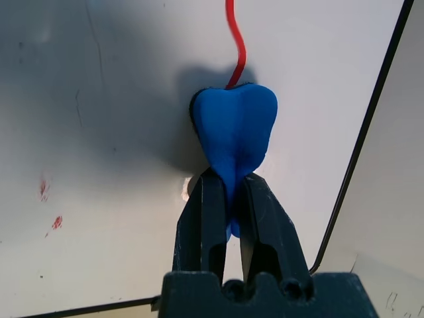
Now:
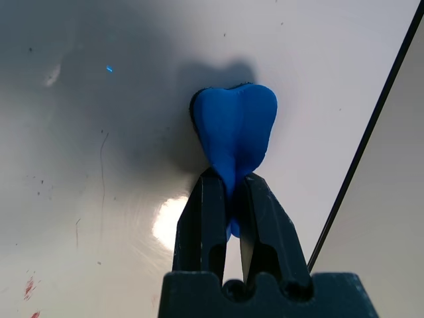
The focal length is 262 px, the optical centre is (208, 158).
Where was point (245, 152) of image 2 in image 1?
moved
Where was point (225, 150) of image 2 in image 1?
moved
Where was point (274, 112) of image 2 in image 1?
on the gripper
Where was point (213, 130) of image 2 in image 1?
moved
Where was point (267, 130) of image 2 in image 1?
on the gripper
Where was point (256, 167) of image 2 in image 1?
on the gripper
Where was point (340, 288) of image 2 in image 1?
on the gripper
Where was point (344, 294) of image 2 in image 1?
on the gripper
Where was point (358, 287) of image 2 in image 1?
on the gripper
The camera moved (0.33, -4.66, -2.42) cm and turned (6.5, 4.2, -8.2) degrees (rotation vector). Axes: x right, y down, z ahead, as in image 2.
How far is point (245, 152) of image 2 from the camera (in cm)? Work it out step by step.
In image 1: it moved, so can't triangulate
Depth ≈ 11.5 cm
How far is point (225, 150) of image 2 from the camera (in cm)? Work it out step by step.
In image 1: it moved, so can't triangulate
Depth ≈ 11.3 cm
